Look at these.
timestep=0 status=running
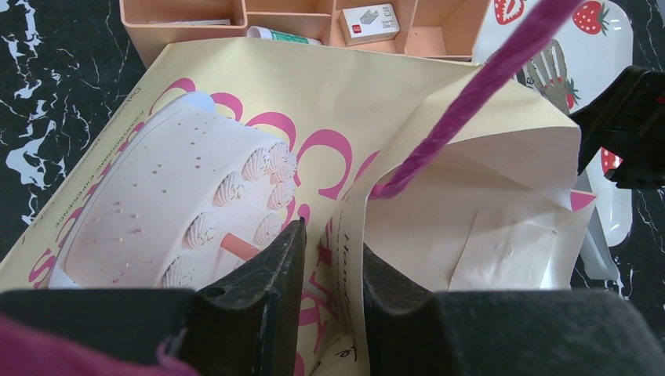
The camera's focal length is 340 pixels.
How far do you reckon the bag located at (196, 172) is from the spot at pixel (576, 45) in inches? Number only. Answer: 21.4
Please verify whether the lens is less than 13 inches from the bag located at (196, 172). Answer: yes
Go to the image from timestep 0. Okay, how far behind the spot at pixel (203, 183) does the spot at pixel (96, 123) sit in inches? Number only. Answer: 5.8
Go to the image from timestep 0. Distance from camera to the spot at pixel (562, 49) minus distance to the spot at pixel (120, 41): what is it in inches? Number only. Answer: 5.7
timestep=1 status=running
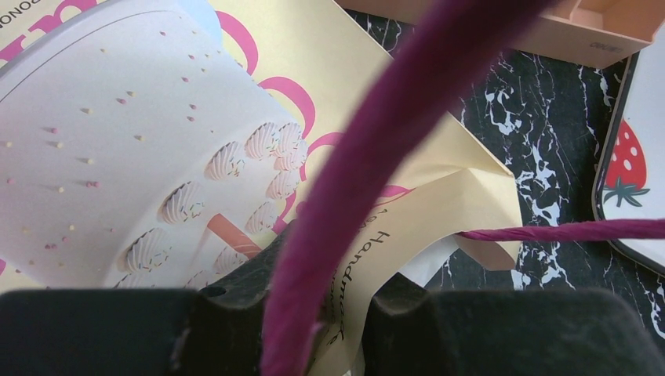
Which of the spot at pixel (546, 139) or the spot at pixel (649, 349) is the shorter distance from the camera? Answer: spot at pixel (649, 349)
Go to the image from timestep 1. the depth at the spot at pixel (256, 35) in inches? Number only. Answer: 6.7
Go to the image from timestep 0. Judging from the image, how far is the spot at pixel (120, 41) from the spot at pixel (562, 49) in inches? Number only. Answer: 20.9
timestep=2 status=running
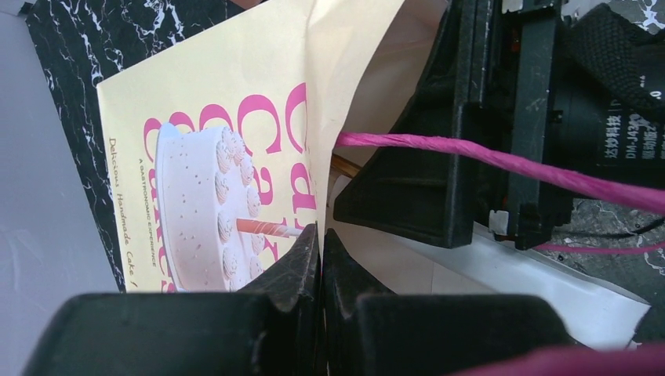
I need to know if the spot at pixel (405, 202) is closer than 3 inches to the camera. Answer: no
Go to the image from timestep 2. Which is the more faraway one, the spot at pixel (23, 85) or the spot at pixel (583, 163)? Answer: spot at pixel (23, 85)
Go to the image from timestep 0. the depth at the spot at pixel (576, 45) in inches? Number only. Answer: 18.1
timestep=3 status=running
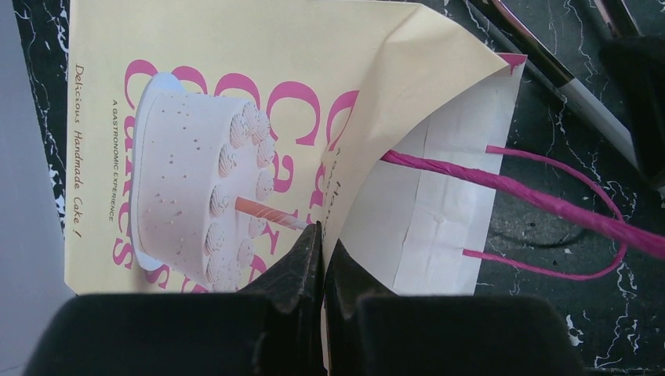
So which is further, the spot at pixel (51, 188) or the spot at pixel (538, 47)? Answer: spot at pixel (51, 188)
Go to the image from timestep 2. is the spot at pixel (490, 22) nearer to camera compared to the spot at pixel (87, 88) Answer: yes
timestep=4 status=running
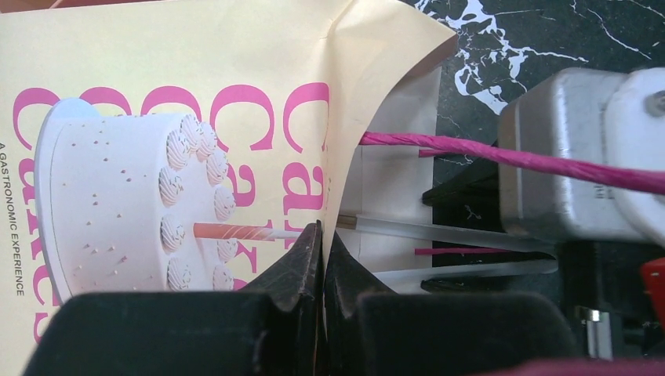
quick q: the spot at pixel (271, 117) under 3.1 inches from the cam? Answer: no
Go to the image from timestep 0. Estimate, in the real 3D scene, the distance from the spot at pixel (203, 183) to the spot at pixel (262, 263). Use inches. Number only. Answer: 2.5
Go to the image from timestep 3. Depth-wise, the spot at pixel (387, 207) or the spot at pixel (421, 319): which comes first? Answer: spot at pixel (421, 319)
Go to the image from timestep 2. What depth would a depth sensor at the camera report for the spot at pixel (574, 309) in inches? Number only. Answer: 5.2
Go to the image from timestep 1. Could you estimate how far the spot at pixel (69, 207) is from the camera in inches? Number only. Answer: 4.9
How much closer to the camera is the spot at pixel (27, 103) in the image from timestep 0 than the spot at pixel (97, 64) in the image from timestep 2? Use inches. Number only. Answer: 7.2
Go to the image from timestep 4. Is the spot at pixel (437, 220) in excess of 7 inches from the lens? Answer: yes
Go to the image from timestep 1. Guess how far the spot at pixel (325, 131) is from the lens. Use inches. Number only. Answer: 6.8
